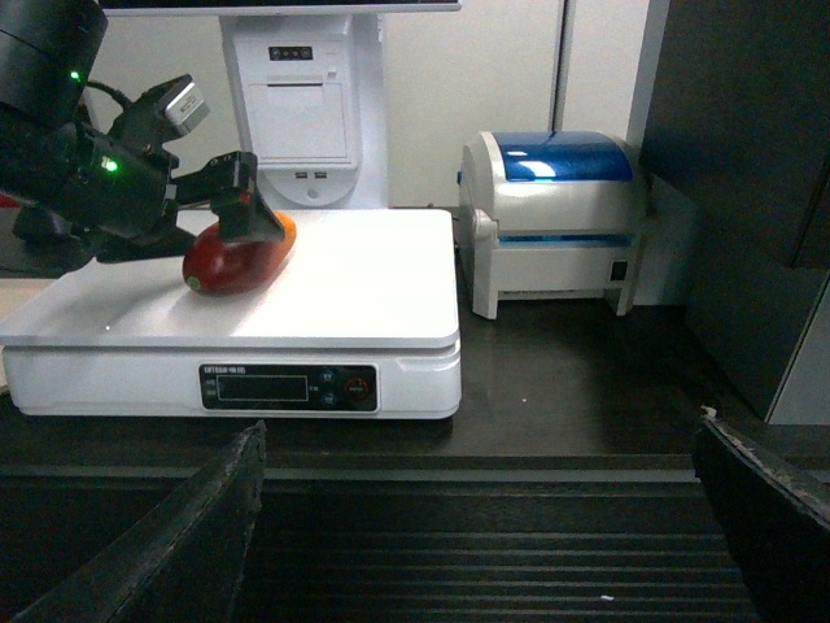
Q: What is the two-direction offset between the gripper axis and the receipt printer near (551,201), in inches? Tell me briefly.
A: It's 4.1 inches right and 3.2 inches down.
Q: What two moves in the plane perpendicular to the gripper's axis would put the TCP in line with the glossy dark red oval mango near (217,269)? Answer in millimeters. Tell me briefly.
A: It's 168 millimeters left and 89 millimeters down.
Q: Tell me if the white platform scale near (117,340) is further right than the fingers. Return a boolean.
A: false
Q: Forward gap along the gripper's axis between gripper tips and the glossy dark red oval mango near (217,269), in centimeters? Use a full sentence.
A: Along the tool axis, the glossy dark red oval mango near (217,269) sits beyond the tool tip by 27.7 centimeters.
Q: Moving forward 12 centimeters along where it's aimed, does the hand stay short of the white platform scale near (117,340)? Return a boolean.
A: true
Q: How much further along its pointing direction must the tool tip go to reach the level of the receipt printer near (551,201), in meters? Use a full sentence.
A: The fingertips would draw level with the receipt printer near (551,201) after a forward move of 0.417 meters.
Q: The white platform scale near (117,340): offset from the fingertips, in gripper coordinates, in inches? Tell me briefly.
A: Move 9.3 inches left, 5.1 inches down and 9.4 inches forward.
